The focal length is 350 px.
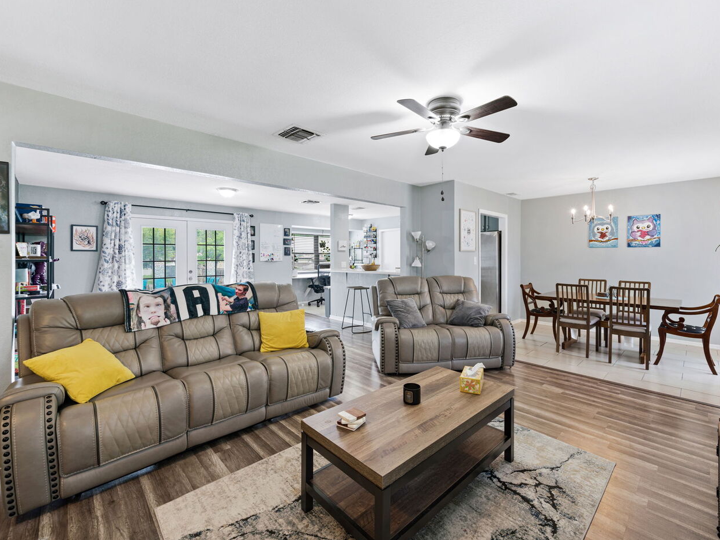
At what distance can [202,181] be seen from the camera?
4.96 m

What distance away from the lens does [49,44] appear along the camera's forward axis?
1890 millimetres

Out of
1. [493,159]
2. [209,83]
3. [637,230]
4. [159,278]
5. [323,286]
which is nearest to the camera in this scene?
[209,83]

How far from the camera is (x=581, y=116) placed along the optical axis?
8.59ft

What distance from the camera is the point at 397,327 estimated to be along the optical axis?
3.80 m

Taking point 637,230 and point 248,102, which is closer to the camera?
point 248,102

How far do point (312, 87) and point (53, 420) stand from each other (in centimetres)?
243

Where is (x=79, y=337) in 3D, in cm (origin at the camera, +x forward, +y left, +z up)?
(252, 193, -46)

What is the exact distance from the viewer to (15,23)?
1729 millimetres

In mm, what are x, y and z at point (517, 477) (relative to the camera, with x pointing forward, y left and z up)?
(2080, -948, -1230)

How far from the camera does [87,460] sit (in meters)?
2.03

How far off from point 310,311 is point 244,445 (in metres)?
5.72

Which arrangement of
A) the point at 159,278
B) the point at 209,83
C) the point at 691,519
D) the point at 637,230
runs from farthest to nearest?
the point at 159,278 > the point at 637,230 > the point at 209,83 > the point at 691,519

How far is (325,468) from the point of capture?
2.02 m

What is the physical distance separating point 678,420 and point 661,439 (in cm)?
47

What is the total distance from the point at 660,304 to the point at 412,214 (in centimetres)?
353

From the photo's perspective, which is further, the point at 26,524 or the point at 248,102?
the point at 248,102

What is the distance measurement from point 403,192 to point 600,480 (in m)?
4.25

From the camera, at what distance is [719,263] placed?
4663 mm

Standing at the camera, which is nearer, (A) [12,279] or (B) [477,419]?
(B) [477,419]

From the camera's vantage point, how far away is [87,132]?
2627mm

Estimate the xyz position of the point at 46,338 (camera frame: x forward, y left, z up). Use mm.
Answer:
(2374, 2022, -434)

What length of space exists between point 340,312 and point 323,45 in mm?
5429
